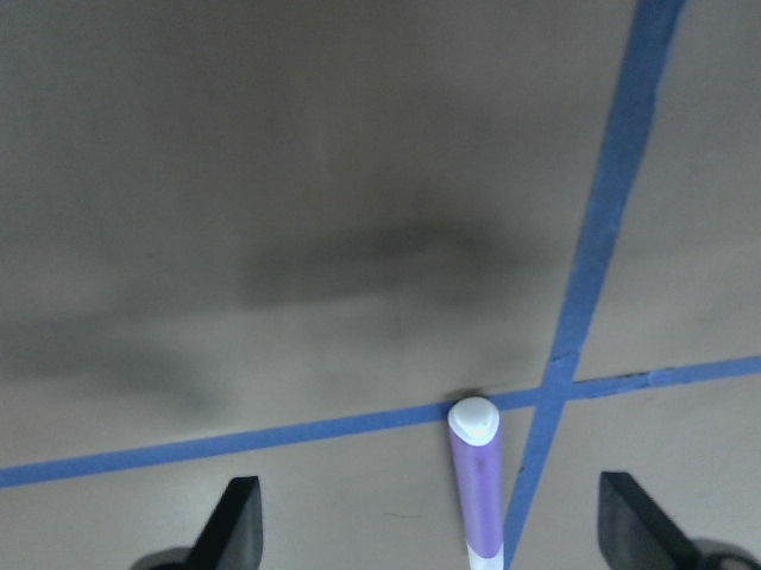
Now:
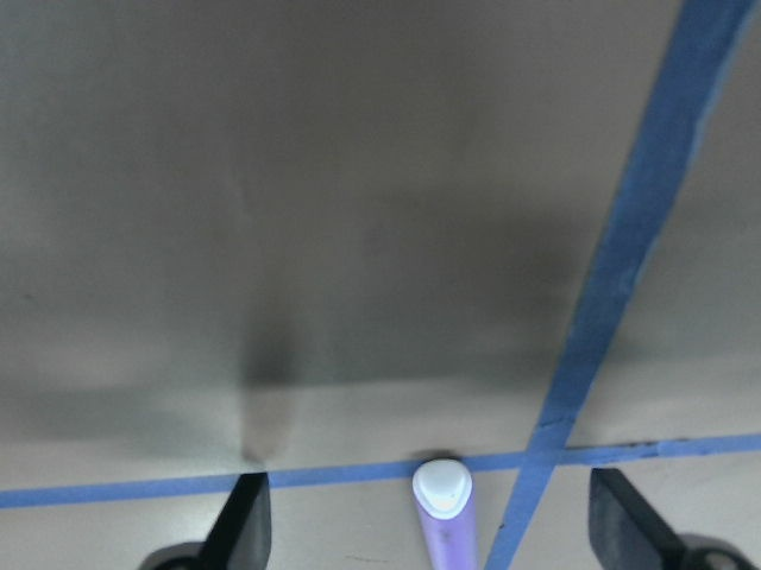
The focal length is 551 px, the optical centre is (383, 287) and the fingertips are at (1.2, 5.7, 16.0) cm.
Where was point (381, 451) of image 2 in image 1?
[417, 395]
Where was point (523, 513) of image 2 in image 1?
[539, 454]
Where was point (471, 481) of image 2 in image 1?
[498, 413]
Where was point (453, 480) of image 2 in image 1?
[484, 412]
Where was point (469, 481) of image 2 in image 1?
[496, 413]
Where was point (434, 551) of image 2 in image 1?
[468, 487]
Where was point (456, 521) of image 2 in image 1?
[488, 449]
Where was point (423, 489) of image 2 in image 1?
[458, 422]
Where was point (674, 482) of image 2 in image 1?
[664, 414]
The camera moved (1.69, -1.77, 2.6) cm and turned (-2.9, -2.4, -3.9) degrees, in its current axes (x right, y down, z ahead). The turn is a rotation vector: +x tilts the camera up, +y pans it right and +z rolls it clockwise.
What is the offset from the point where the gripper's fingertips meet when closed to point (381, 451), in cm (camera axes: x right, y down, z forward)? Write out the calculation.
Match in image 1: (417, 395)
Lens distortion: small
With the camera's turn undone = (417, 395) rotated by (2.9, 2.4, 3.9) degrees = (433, 369)
Parallax in y = 369 − 451 = -82 px
Pixels from centre = 369 − 287 = 82 px
Depth = (focal length × move down − pixels from centre × move ahead) / parallax = (551 × (-1.77) − 82 × 2.6) / (-82) = (-975.27 − 213.2) / (-82) = -1188.47 / (-82) = 14.5 cm
Right of the camera = (x − centre x) × depth / focal length = (381 − 383) × 14.5 / 551 = -0.1 cm
Down from the camera = (y − centre y) × depth / focal length = (451 − 287) × 14.5 / 551 = 4.3 cm
Offset = (right, down, depth) − fingertips = (-0.1, 4.3, 14.5) − (1.2, 5.7, 16.0) = (-1.3, -1.4, -1.5) cm
Between the fingers? maybe
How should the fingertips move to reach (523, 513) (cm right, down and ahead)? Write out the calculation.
Match in image 1: (539, 454)
Lens distortion: small
With the camera's turn undone = (539, 454) rotated by (2.9, 2.4, 3.9) degrees = (551, 437)
Parallax in y = 437 − 513 = -76 px
Pixels from centre = 437 − 287 = 150 px
Depth = (focal length × move down − pixels from centre × move ahead) / parallax = (551 × (-1.77) − 150 × 2.6) / (-76) = (-975.27 − 390) / (-76) = -1365.27 / (-76) = 18.0 cm
Right of the camera = (x − centre x) × depth / focal length = (523 − 383) × 18.0 / 551 = 4.6 cm
Down from the camera = (y − centre y) × depth / focal length = (513 − 287) × 18.0 / 551 = 7.4 cm
Offset = (right, down, depth) − fingertips = (4.6, 7.4, 18.0) − (1.2, 5.7, 16.0) = (3.4, 1.7, 2.0) cm
Between the fingers? no
